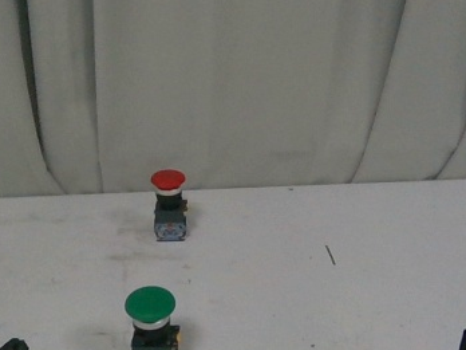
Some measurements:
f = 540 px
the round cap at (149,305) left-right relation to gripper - Left.
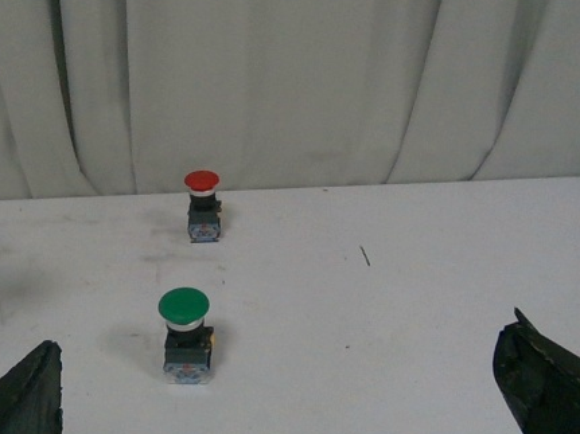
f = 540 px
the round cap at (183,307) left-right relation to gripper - Left.
